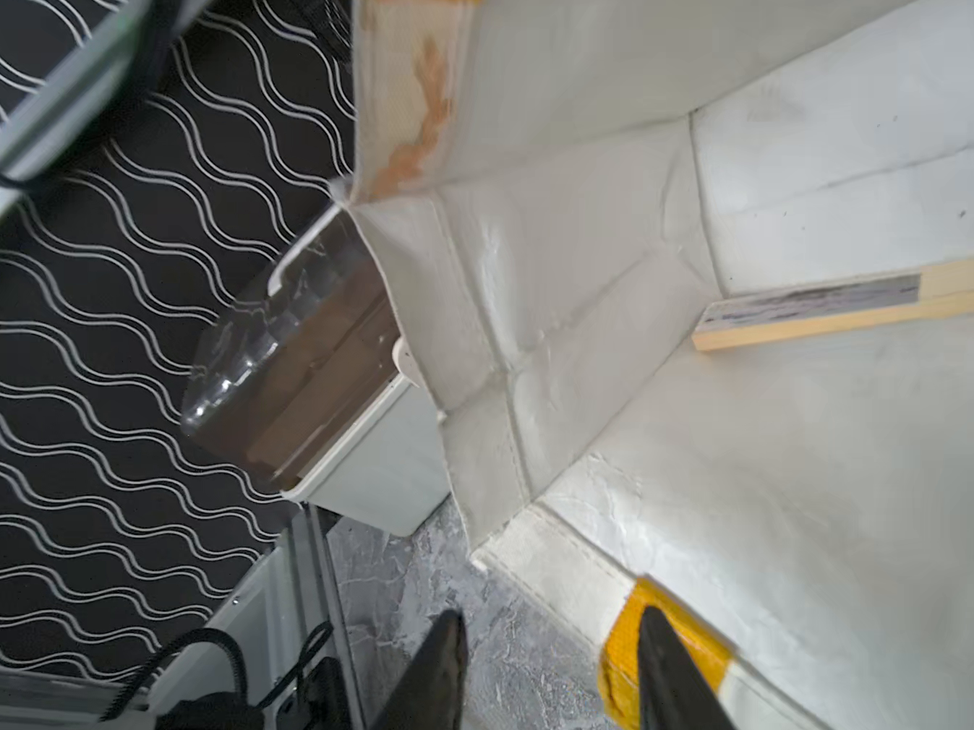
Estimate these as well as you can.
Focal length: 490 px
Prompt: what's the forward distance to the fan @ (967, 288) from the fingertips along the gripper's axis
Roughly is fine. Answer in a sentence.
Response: The forward distance from the fingertips along the gripper's pointing direction to the fan @ (967, 288) is 5 in.

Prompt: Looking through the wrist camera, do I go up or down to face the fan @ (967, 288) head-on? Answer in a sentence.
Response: For the fingers to point right at the fan @ (967, 288), the wrist-cam view says move up.

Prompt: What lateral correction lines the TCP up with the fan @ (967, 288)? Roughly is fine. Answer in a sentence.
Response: The off-center distance of the fan @ (967, 288) from the gripper centerline is 7 in right.

